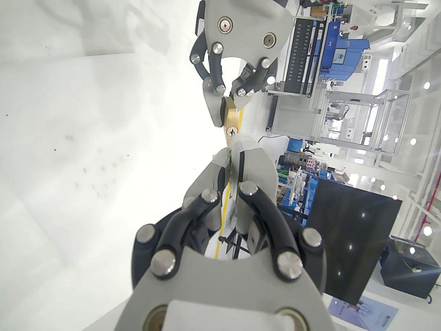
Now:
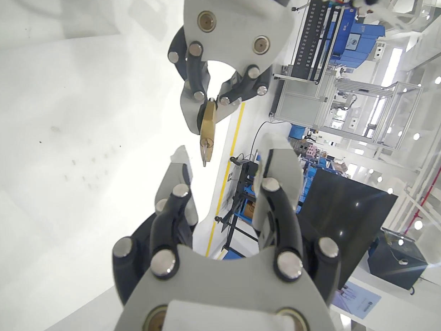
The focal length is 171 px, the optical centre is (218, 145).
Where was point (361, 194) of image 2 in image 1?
[365, 201]
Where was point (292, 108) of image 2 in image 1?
[287, 122]
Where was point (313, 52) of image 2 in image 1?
[303, 68]
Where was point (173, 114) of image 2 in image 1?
[176, 125]
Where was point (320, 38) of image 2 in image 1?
[308, 55]
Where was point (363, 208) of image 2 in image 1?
[370, 218]
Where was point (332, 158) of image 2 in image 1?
[333, 169]
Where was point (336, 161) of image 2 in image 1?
[337, 171]
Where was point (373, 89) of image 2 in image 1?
[364, 98]
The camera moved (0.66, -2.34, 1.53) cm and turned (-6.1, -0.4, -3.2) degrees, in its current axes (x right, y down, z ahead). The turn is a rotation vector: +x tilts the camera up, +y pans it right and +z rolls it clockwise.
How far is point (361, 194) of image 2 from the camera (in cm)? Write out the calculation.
In image 1: (365, 201)
Lens distortion: too large to triangulate
Depth ≈ 172.1 cm
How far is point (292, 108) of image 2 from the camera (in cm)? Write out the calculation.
In image 1: (287, 122)
Lens distortion: small
Corrected for the turn = (287, 122) rotated by (6.1, 0.4, 3.2) degrees = (291, 107)
Disparity in x = 291 - 292 = -1 px, too small to triangulate
Depth ≈ 302.5 cm
